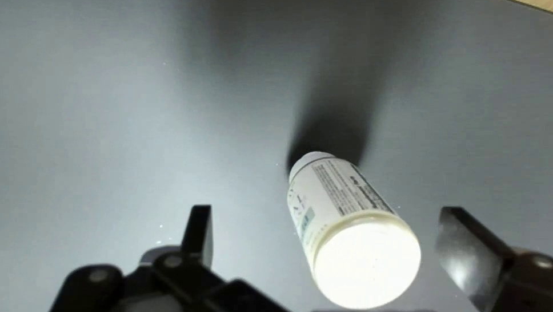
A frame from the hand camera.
How far does the camera sit from the small whitish bottle at pixel column 338, row 194? I need it in m. Return JSON. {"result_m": 0.216}
How far away does point column 283, row 189 sit from the point where this was shot? I need it in m. Return JSON. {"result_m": 0.299}
Estimate the true distance between the small whitish bottle at pixel column 338, row 194 and point column 276, row 115. I need it in m. Return JSON. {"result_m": 0.085}
Estimate the distance that separates point column 283, row 189 and point column 109, row 146. I need it in m. Return JSON. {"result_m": 0.122}
How much larger is the depth of point column 276, row 115 than that of point column 310, row 190? I need it in m. Return JSON. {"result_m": 0.046}
What's the depth to point column 25, row 248? I need it in m. Return JSON. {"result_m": 0.287}
Given 0.7 m, is point column 456, row 47 nearer the camera than that? Return JSON. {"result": true}
